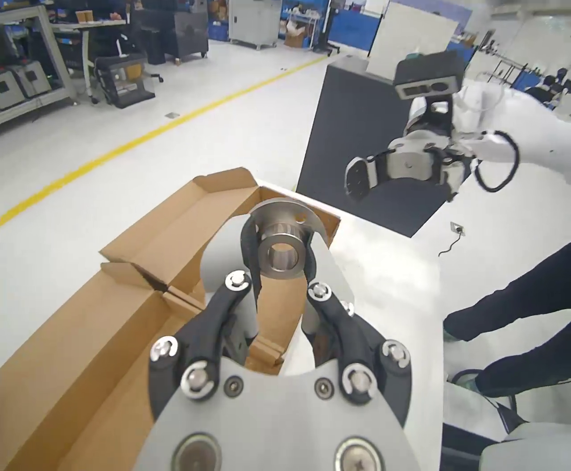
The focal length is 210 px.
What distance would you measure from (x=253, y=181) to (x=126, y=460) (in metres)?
0.535

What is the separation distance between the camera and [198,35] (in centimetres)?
356.3

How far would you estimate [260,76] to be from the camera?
3.628 m

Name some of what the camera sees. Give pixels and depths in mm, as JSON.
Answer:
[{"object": "flanged bushing", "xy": [279, 259], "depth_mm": 139}]

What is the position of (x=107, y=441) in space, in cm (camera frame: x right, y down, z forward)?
(-23.3, 27.6, 25.9)

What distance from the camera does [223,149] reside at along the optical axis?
6.640 feet

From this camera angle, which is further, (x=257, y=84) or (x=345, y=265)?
(x=257, y=84)

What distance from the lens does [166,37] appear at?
10.803 feet

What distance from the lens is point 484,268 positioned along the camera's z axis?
5.003ft

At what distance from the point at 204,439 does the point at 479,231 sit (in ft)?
8.208

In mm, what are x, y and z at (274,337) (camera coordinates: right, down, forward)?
(-7, 174, 375)

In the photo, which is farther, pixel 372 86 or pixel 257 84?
pixel 257 84

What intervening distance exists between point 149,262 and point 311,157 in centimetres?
99.6

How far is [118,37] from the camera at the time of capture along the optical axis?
2.233m

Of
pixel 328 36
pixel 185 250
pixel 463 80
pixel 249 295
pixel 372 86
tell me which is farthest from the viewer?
pixel 328 36

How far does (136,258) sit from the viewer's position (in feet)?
1.555

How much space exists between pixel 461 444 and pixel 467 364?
2.186 ft

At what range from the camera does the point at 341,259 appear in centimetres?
50.6
